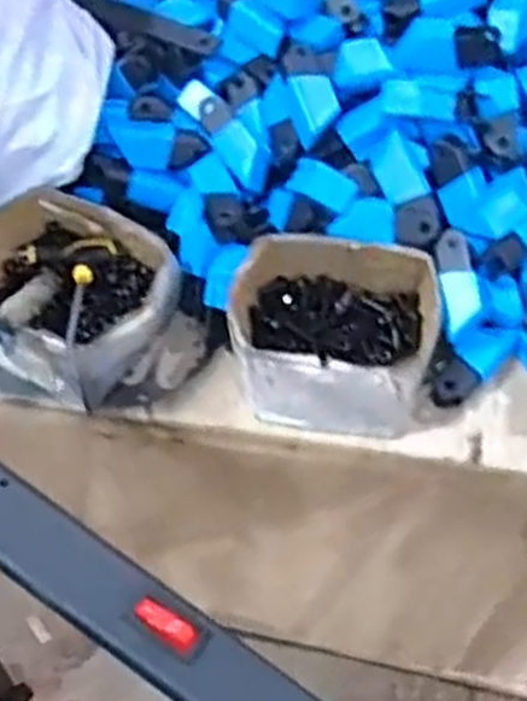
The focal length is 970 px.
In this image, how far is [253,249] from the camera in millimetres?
788

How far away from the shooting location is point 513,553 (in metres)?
0.964

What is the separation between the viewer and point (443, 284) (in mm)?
757

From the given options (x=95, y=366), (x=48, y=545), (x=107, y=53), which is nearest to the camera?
(x=48, y=545)

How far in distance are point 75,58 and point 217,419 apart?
322 mm

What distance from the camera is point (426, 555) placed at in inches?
39.19

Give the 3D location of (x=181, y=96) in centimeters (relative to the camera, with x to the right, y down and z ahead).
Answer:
(-6.9, -21.4, 85.9)

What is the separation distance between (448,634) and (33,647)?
648 millimetres

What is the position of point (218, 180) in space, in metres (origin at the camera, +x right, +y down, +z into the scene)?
(-0.037, -0.140, 0.833)

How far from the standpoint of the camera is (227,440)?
0.800m

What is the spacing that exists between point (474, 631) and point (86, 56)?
0.780 meters

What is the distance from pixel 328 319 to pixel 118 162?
0.224 m

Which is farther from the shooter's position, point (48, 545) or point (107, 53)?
point (107, 53)

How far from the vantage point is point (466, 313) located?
76.3 cm

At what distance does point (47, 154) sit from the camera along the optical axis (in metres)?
0.827

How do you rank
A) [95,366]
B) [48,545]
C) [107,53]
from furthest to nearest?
[107,53], [95,366], [48,545]

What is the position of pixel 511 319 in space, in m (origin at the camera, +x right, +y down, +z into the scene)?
(0.204, -0.024, 0.796)

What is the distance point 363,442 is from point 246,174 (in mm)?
245

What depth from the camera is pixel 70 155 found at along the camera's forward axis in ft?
2.752

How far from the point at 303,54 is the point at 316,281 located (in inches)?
7.27

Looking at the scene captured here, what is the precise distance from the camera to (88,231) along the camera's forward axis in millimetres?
823
